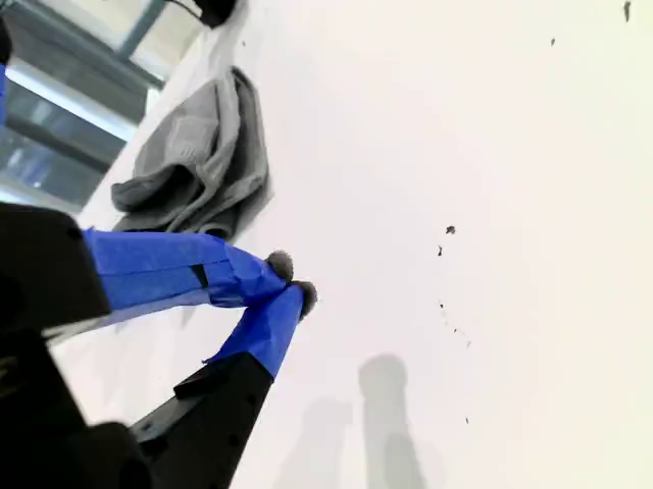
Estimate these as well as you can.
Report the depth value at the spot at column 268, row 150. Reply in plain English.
I'd say 320 mm.
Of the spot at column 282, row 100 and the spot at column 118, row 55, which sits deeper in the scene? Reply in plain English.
The spot at column 118, row 55 is the farther one.
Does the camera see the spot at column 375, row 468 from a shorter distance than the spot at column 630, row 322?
no
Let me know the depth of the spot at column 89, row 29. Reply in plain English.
That's 2269 mm.
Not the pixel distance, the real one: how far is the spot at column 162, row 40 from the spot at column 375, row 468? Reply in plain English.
It's about 2573 mm.
